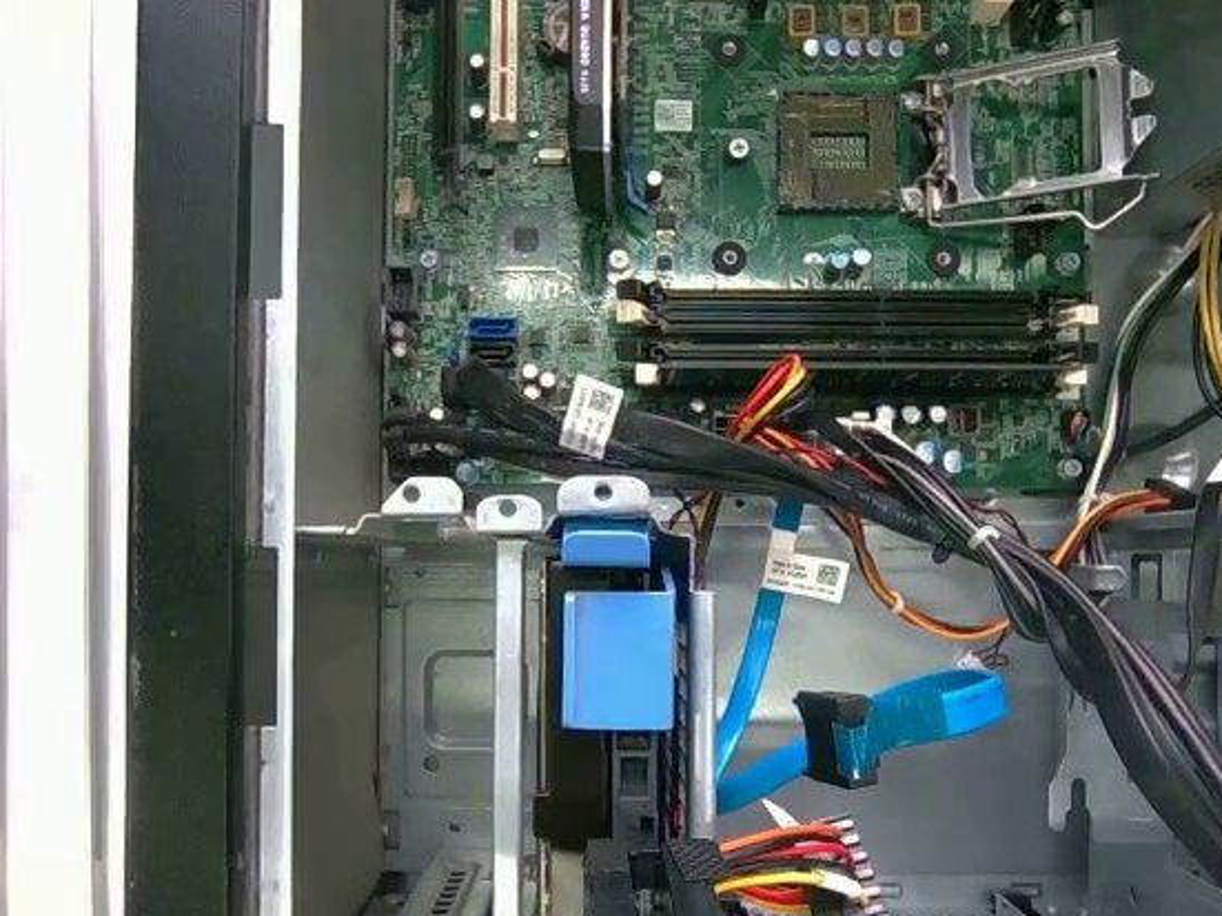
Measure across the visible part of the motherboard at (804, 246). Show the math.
Real size ~ 24.2 cm
Edge pixels: (391, 246), (1083, 246)
Size in pixels = 1083 - 391 = 692 px
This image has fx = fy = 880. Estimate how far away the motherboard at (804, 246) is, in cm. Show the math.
Depth = focal length * real size / size in pixels = 880 * 24.2 / 692 = 30.8 cm
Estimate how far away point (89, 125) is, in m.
0.330
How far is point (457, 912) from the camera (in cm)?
26.4
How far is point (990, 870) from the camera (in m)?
0.318
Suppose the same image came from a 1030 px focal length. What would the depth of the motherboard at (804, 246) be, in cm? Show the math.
Depth = focal length * real size / size in pixels = 1030 * 24.2 / 692 = 36.0 cm
